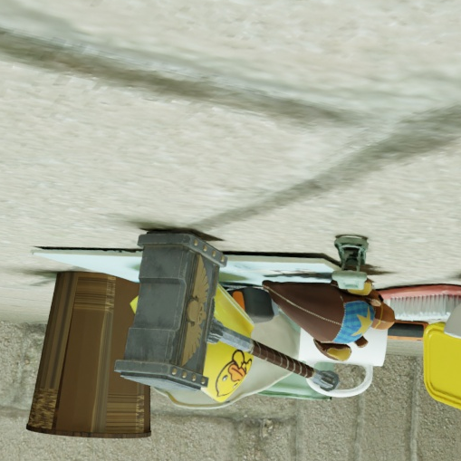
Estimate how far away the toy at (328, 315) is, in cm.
68.6
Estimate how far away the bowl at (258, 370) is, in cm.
95.1
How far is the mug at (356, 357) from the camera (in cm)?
89.9
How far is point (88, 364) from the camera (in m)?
0.835
